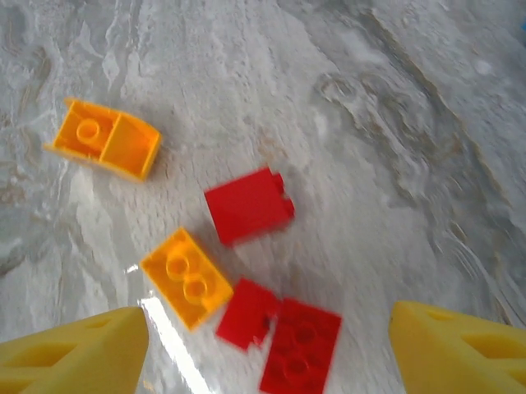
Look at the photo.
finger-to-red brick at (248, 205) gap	8.5 cm
